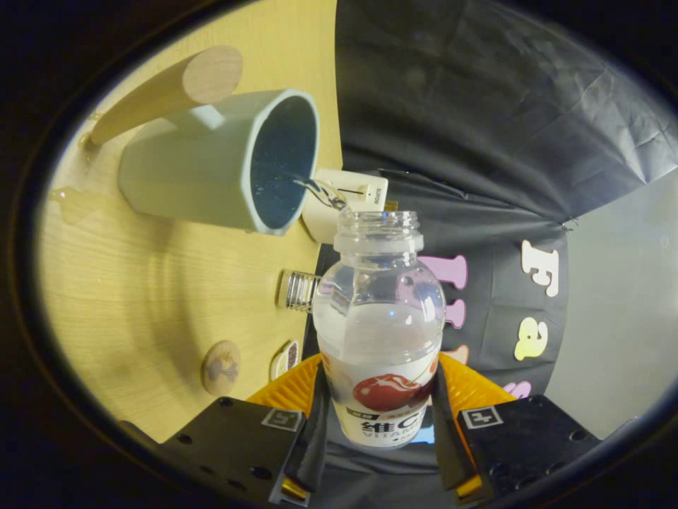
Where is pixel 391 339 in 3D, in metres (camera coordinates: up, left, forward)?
(-0.039, -0.020, 0.085)

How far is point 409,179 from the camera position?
3.193ft

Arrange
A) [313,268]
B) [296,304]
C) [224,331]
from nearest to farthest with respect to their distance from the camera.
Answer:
[224,331] → [296,304] → [313,268]

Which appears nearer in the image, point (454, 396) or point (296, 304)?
point (454, 396)

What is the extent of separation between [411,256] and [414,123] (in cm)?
85.5

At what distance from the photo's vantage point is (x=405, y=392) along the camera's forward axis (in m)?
0.09

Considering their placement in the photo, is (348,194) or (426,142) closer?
(348,194)

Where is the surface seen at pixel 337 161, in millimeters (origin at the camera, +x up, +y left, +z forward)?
(399, 21, 811)

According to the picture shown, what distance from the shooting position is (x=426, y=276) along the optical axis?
9.6cm

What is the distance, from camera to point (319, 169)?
1.727ft

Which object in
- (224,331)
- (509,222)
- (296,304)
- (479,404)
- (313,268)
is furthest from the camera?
(509,222)

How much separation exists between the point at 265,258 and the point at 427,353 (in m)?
0.32

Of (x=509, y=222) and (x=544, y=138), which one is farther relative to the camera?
(x=509, y=222)

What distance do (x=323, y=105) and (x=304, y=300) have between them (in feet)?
1.75

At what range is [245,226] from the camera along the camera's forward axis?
0.278ft

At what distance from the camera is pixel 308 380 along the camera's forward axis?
0.10 metres

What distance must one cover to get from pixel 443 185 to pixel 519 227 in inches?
19.12

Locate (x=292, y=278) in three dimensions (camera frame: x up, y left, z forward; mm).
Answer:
(-51, 88, 429)

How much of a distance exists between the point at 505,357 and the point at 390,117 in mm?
1213

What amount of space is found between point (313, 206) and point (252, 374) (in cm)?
35.4

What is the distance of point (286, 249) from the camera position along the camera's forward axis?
0.45 m

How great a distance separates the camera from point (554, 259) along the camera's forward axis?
0.86 metres

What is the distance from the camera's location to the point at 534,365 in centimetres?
68.1
